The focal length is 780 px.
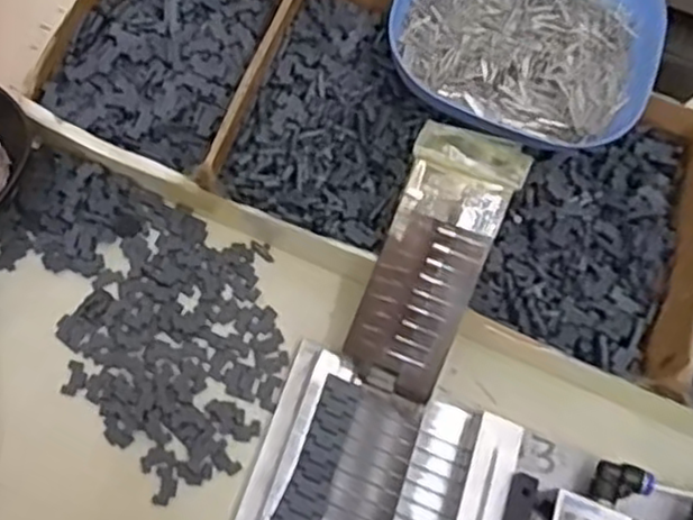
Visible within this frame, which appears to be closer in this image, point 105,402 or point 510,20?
point 105,402

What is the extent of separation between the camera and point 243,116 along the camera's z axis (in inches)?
16.67

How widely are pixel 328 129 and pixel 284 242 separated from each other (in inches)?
2.74

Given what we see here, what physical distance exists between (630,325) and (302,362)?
0.561ft

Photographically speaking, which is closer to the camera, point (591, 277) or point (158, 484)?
point (158, 484)

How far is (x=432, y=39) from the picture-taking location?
1.483ft

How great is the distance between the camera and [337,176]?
0.449 m

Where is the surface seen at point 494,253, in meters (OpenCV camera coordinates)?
(0.077, -0.005, 0.449)

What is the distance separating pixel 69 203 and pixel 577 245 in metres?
0.283

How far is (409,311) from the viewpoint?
1.346 ft

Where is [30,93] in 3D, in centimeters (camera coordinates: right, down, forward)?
(-17.9, -9.4, 41.4)

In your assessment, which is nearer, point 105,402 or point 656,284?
point 105,402

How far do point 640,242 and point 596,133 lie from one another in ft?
0.207

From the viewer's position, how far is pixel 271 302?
0.443m

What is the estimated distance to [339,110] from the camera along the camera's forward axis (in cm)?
45.4

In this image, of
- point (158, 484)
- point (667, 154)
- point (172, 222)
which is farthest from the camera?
point (667, 154)

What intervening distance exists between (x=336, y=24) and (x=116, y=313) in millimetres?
220

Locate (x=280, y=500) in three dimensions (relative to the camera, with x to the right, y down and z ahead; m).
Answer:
(-0.034, 0.117, 0.390)

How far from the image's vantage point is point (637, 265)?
45.5cm

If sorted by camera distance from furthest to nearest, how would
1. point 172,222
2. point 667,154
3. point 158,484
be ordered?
point 667,154
point 172,222
point 158,484

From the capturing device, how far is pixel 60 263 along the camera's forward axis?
0.420m

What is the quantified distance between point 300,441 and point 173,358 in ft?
0.264

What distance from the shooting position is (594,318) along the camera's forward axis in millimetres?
446
